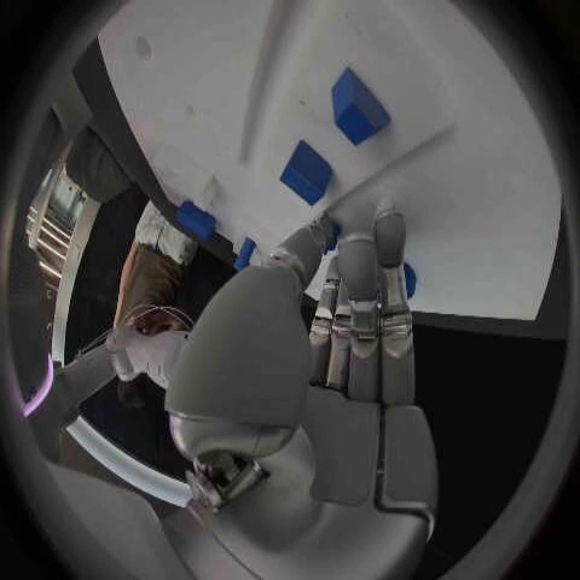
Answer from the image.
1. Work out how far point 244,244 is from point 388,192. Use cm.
16.7
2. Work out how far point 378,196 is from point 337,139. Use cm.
3.6
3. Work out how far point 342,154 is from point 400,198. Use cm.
3.7
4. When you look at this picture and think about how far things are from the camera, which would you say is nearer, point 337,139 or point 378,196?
point 337,139
